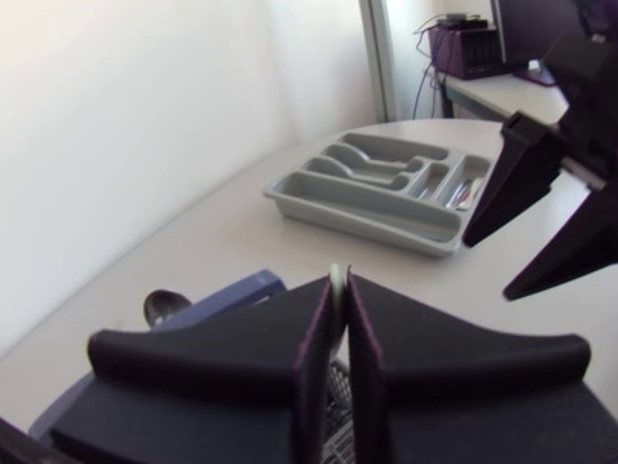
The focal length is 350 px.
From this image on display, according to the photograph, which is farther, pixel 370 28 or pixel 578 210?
pixel 370 28

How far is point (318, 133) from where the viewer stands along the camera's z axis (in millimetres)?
1097

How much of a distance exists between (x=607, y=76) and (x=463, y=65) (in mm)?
1215

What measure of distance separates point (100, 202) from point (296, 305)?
69.2cm

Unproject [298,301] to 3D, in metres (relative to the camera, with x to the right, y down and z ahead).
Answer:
(-0.003, 0.016, 0.082)

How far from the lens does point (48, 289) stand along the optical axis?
556mm

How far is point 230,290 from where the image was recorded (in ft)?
0.687

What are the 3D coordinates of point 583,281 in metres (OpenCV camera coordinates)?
(0.364, 0.079, 0.362)

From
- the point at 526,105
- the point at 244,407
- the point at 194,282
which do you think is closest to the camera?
the point at 244,407

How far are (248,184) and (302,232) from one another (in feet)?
0.849

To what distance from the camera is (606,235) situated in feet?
0.426

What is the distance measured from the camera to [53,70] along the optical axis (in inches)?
18.36

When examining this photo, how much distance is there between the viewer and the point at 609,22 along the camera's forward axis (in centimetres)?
11.5

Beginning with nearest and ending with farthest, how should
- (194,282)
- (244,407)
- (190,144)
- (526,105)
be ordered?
(244,407) < (194,282) < (190,144) < (526,105)

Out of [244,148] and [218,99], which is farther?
[244,148]

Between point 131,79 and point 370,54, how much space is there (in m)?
0.621

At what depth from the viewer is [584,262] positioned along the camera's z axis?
0.467 feet

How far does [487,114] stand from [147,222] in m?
1.047

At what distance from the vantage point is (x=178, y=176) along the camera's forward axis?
752mm

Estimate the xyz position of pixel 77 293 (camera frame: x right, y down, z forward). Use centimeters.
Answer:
(-47.2, 13.9, 59.5)

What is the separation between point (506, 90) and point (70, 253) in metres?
1.350

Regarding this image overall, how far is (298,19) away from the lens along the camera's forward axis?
89.3cm
